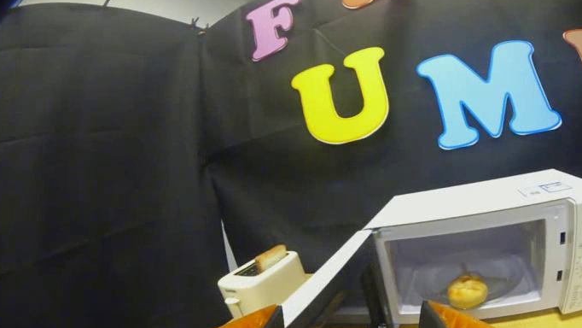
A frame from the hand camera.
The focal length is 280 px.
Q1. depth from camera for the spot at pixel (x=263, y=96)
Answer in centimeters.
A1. 97.5 cm.

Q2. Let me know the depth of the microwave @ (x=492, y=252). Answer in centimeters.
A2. 47.7 cm.

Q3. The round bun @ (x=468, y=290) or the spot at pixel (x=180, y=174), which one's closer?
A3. The round bun @ (x=468, y=290).

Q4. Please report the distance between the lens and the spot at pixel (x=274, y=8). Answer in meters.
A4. 0.976 m.

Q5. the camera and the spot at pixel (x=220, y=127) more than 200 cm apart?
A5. No.

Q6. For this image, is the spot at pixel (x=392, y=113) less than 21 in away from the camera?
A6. No.

